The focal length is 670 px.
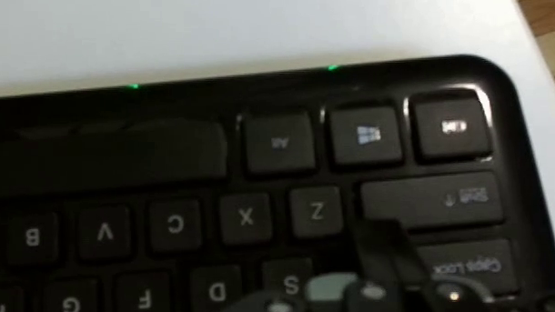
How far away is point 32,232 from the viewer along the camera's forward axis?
6.92 inches

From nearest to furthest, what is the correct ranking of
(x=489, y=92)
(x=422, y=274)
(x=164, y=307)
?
(x=422, y=274) → (x=164, y=307) → (x=489, y=92)

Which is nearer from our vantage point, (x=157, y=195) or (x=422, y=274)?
(x=422, y=274)

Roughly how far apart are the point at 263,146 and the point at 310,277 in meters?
0.038

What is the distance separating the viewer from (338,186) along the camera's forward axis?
184 mm

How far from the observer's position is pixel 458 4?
0.218 meters

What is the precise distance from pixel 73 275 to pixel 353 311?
87 millimetres

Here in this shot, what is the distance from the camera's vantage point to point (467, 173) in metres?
0.184

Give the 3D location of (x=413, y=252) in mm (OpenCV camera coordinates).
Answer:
(30, 21, 148)

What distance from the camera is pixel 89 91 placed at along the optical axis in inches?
7.63

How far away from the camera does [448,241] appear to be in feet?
0.587

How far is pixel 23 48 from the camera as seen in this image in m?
0.209

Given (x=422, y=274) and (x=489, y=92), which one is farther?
(x=489, y=92)

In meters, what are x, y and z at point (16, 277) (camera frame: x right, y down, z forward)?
(-0.070, 0.033, 0.174)

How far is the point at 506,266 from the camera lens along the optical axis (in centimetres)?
17.6

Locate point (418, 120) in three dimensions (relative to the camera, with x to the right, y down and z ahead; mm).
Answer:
(39, -10, 189)

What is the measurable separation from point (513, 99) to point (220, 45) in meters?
0.089

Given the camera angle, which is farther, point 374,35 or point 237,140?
point 374,35

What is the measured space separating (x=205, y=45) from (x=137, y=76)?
2.3 centimetres

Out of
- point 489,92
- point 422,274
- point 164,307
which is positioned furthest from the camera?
point 489,92

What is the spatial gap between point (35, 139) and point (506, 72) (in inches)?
5.59

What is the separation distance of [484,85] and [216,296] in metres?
0.098

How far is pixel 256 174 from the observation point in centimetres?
18.2
